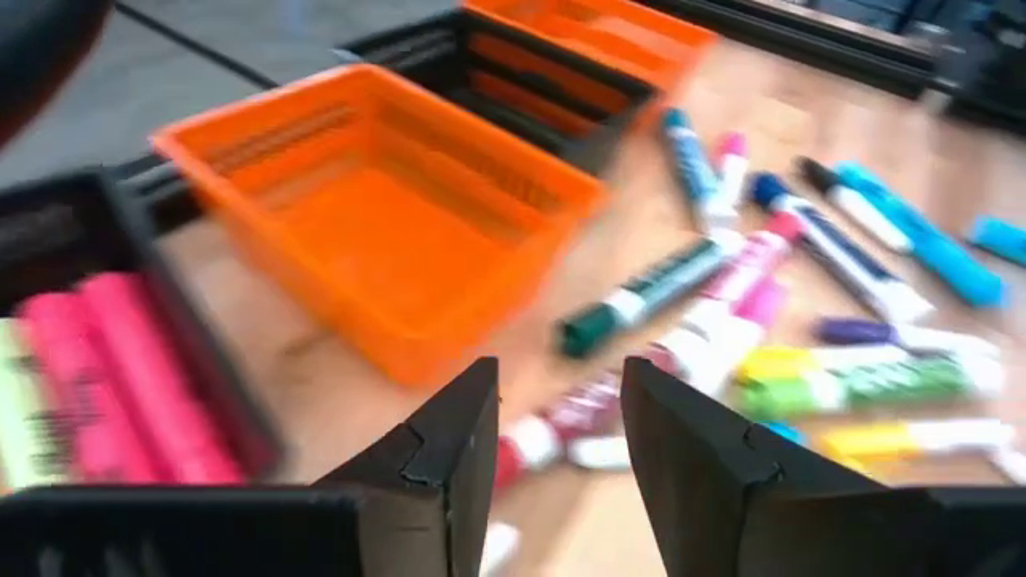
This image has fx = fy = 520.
Question: how wide the green marker @ (678, 273) is, in cm? Tell me briefly.
Answer: Best guess: 1.8 cm.

Question: If you measured straight from the green marker @ (678, 273) to the orange bin @ (401, 210) with a ruler, what would you get, in cm? Tell me briefly.
Answer: Best guess: 14.4 cm.

